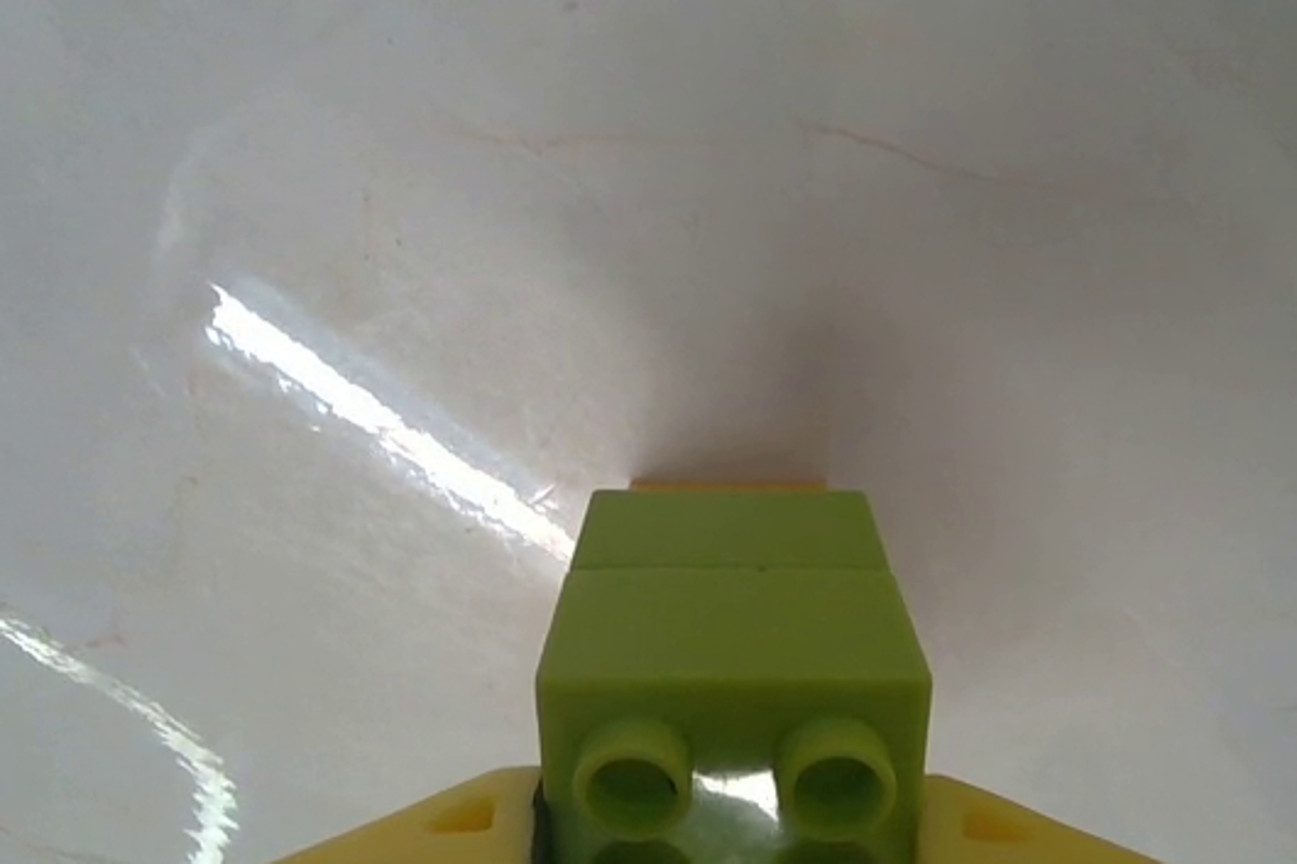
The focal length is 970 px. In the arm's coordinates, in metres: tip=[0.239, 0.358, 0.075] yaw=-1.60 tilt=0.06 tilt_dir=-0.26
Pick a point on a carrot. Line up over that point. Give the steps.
Carrot: at (732, 649)
Spot straight below the gripper: (728, 821)
Error right in the picture: about 0.000 m
Error up in the picture: about 0.022 m
Picture right, in the arm's axes = (cos(yaw), sin(yaw)) = (cos(-1.60), sin(-1.60)) = (-0.029, -1.000)
Picture up, in the arm's axes = (-sin(yaw), cos(yaw)) = (1.000, -0.029)
Move = error right * picture right + error up * picture up = 0.000 * (-0.029, -1.000) + 0.022 * (1.000, -0.029) = (0.022, -0.001) m
Goal = tip + move = (0.239, 0.358) + (0.022, -0.001) = (0.261, 0.357) m
Length of the move = sqrt(0.022^2 + (-0.001)^2) = 0.022 m
Lined up before the move (within 0.02 m)? 0.022 >= 0.02, so no
